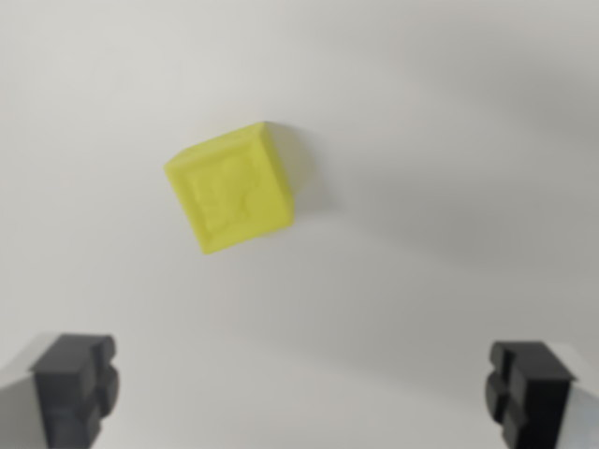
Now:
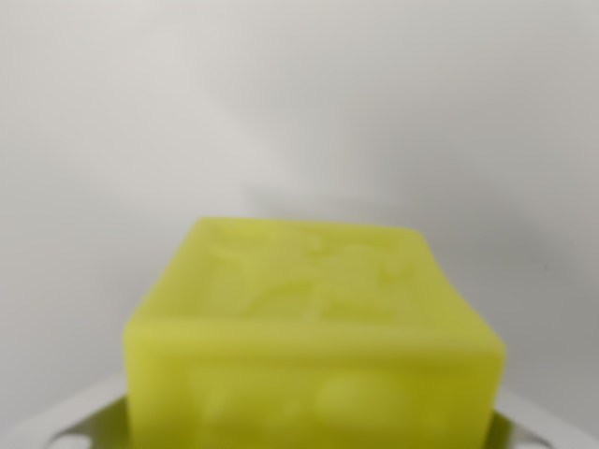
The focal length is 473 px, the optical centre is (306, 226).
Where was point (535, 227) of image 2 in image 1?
[340, 105]
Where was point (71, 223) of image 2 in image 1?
[118, 199]
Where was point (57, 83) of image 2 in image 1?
[85, 134]
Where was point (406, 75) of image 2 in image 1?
[238, 59]
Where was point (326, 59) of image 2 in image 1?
[198, 69]
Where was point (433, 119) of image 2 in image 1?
[262, 74]
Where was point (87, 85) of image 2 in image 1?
[98, 129]
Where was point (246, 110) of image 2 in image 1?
[173, 109]
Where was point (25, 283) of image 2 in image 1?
[110, 238]
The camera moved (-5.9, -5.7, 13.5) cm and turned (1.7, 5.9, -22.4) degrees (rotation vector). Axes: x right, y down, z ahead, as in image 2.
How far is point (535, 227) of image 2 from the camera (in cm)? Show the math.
Match in image 1: (340, 105)
Lens distortion: small
Corrected for the turn = (340, 105) rotated by (-1.7, -5.9, 22.4) degrees = (333, 133)
Parallax in x = 333 - 535 = -202 px
Pixels from centre = 333 - 306 = 27 px
Depth = (focal length · move right - pixels from centre · move ahead) / parallax = (473 · (-5.9) - 27 · 13.5) / (-202) = (-2790.7 - 364.5) / (-202) = -3155.2 / (-202) = 15.6 cm
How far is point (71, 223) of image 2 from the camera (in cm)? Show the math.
Match in image 1: (118, 199)
Lens distortion: small
Corrected for the turn = (118, 199) rotated by (-1.7, -5.9, 22.4) degrees = (84, 130)
Parallax in y = 130 - 223 = -93 px
Pixels from centre = 130 - 226 = -96 px
Depth = (focal length · move down - pixels from centre · move ahead) / parallax = (473 · (-5.7) - (-96) · 13.5) / (-93) = (-2696.1 - (-1296)) / (-93) = -1400.1 / (-93) = 15.1 cm
